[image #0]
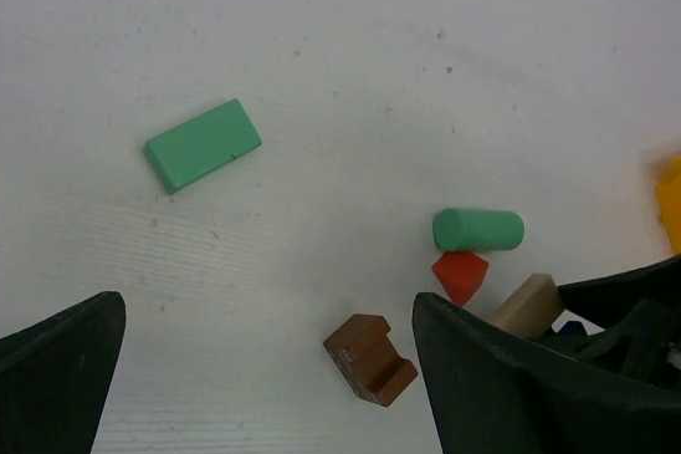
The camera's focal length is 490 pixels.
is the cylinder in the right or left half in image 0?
right
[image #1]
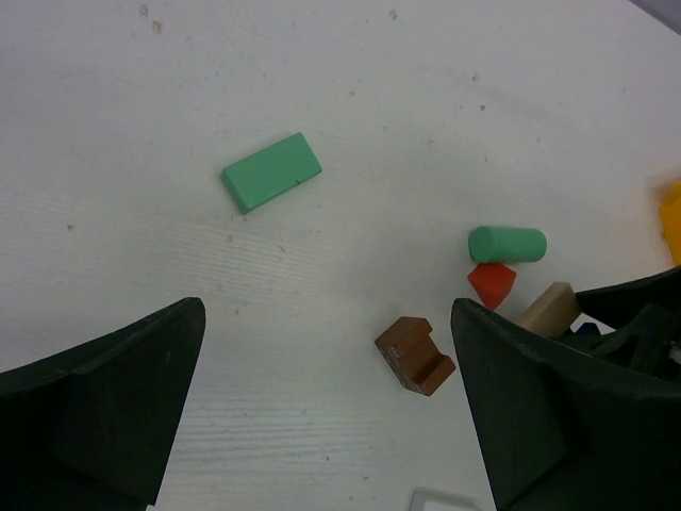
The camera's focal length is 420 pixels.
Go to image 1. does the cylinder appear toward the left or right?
right
